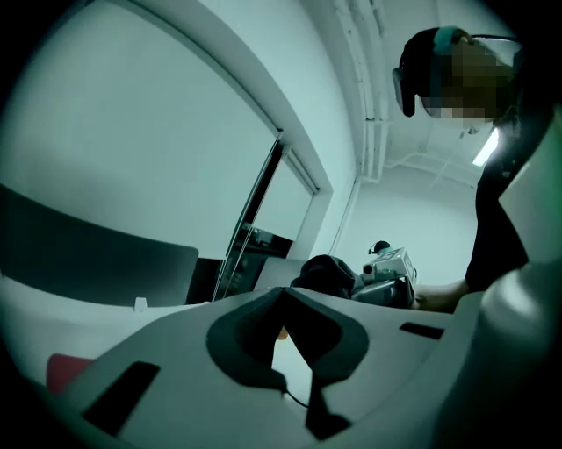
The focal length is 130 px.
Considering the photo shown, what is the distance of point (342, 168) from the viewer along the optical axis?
142.8cm

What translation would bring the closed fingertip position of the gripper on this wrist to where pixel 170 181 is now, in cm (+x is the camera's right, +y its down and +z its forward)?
(-42.4, -21.9, 29.2)

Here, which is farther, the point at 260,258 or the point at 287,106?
the point at 260,258

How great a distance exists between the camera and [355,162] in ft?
6.504

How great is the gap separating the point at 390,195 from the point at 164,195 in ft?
9.766

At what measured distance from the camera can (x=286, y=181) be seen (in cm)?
102.1

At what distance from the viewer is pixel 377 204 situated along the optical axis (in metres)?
2.117

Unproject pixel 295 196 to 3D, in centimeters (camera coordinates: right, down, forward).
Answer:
(13.0, -25.5, 118.5)

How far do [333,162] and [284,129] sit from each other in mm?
637

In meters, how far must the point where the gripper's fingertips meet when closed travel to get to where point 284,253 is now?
1.380

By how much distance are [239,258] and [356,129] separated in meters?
2.121

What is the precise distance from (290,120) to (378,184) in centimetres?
236.9

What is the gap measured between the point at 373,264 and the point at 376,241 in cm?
231.9

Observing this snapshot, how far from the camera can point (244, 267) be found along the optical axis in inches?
40.62

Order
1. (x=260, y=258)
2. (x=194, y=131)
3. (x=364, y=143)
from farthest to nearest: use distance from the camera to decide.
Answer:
(x=364, y=143)
(x=260, y=258)
(x=194, y=131)

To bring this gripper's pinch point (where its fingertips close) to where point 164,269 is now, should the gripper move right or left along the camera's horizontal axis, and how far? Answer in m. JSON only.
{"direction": "left", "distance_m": 0.354}

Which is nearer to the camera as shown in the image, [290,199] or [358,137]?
[290,199]

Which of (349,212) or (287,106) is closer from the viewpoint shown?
(287,106)

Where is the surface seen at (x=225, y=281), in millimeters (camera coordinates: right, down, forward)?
(-391, 394, 846)

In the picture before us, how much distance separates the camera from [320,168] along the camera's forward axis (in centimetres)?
105.4

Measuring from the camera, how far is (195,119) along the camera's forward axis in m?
0.388

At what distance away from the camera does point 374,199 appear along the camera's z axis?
2155 millimetres

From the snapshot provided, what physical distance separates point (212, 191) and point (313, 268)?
564 mm

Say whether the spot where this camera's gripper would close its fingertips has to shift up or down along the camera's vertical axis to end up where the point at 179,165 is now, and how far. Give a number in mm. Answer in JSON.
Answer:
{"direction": "up", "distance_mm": 282}

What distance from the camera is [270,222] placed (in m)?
1.018

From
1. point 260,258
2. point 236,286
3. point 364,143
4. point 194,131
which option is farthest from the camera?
point 364,143

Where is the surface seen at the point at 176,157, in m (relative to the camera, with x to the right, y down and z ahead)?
(-0.394, -0.254, 0.389)
